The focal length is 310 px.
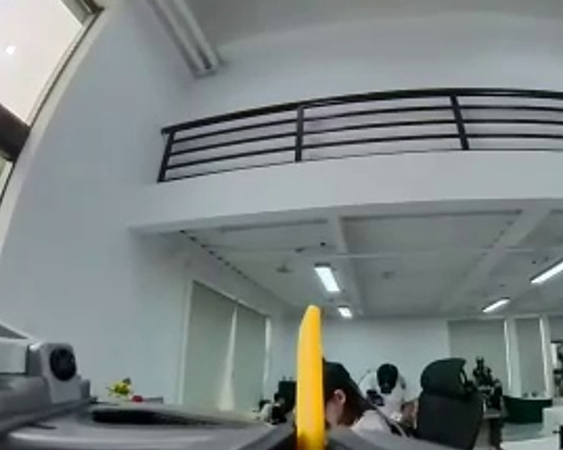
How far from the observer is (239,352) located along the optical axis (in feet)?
16.132

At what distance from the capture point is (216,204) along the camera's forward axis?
9.177ft

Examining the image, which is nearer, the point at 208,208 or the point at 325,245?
the point at 208,208

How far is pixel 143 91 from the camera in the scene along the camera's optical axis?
10.508ft

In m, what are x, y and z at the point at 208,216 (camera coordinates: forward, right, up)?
(2.782, -0.640, 0.079)

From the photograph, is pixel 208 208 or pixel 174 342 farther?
pixel 174 342

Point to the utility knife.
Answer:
[312, 417]

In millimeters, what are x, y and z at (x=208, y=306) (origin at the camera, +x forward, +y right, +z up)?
(4270, -1032, -1109)

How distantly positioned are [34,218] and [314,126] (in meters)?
2.474

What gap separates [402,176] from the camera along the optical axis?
93.18 inches

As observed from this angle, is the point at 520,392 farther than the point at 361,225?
Yes

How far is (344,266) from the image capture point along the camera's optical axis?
13.144 feet

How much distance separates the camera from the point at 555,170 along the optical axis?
1.988m

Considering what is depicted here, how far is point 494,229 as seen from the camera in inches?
112.48

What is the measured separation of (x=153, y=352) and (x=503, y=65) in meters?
4.793

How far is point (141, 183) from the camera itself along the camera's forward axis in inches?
124.23

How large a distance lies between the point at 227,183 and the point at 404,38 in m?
2.577

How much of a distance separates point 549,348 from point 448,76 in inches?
183.46
